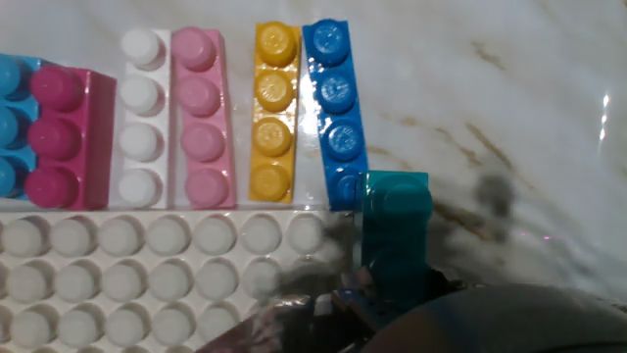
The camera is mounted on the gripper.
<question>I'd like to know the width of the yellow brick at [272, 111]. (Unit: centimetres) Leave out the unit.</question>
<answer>3.1</answer>
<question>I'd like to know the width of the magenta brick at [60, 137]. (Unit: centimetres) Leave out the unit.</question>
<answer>5.5</answer>
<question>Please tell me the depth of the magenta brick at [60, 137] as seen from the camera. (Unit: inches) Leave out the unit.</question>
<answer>10.9</answer>
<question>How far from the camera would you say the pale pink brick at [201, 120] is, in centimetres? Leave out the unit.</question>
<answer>31.3</answer>
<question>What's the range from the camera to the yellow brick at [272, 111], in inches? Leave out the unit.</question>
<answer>12.1</answer>
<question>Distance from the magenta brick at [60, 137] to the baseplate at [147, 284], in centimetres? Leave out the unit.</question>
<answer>11.3</answer>
